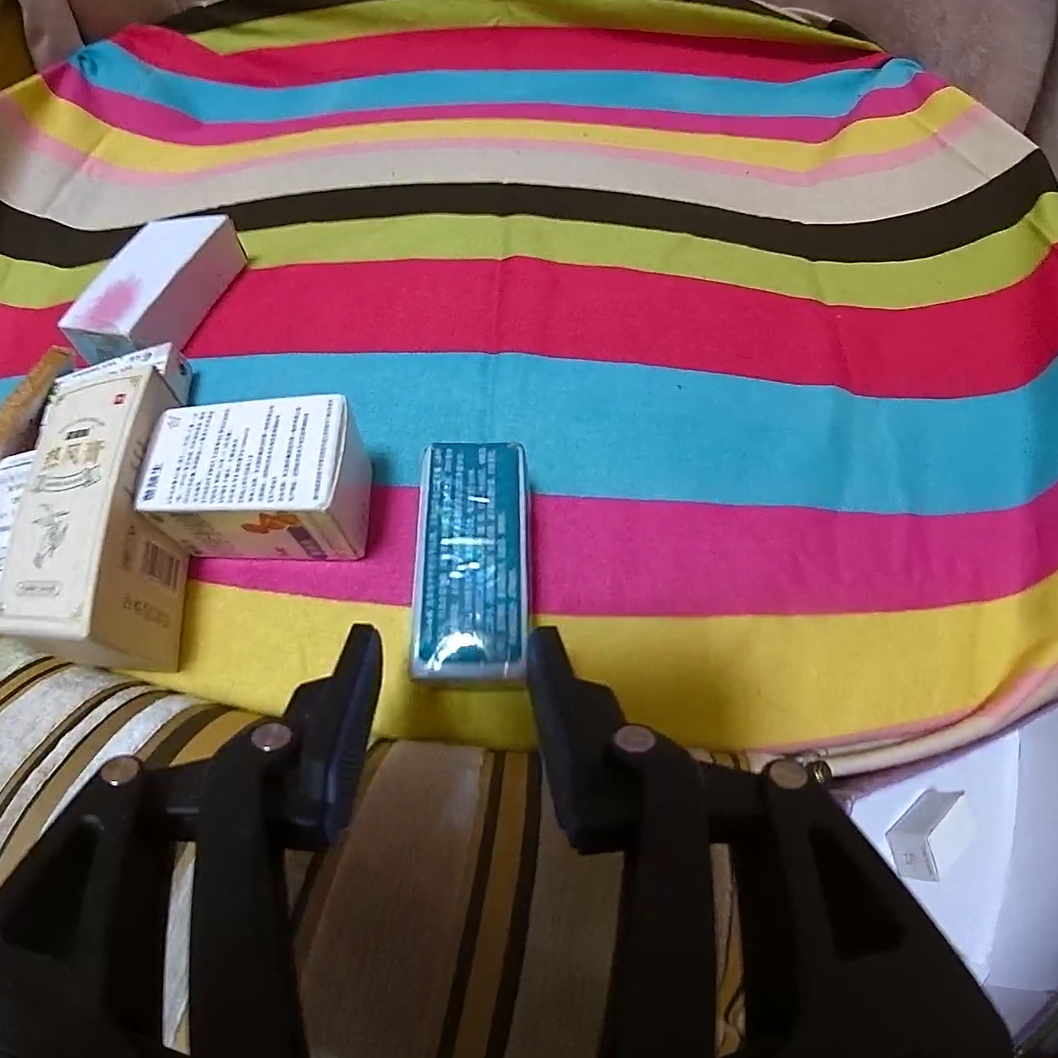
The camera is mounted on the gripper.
Depth estimate for the printed white box located at (254, 467), please. (in mm)
143
Depth estimate for the cream box located at (84, 518), please. (in mm)
128
Depth estimate for the striped cloth located at (661, 314), please. (in mm)
217
Depth estimate for the pink blotch located at (109, 306), please. (in mm)
202
Depth estimate for the teal wrapped box located at (470, 552), please. (in mm)
138
I'm wondering whether the teal wrapped box located at (470, 552) is less wide than 70 mm. Write 1 for yes and 0 for no.
1
How far do you reckon the pink blotch located at (109, 306) is from the striped cloth located at (661, 314) (mm)?
266
